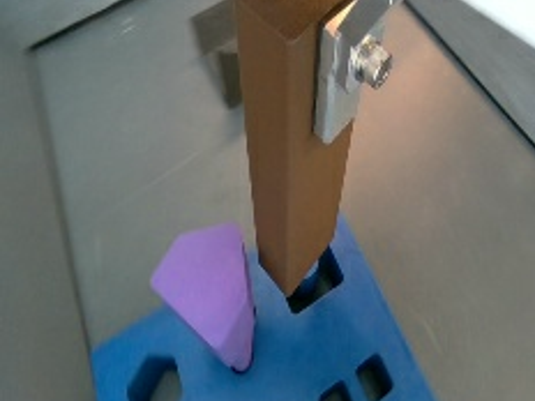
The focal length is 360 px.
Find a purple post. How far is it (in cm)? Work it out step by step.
Pixel: (204, 277)
Endpoints: (173, 308), (250, 294)
Span in pixels = √((250 − 173)² + (308 − 294)²) = 78 px
True span ≈ 4.4 cm
Depth = focal length × true span ÷ span in pixels = 360 × 4.4 ÷ 78 = 20.3 cm
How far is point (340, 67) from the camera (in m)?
0.12
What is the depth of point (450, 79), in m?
0.47
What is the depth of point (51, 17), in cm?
50.9
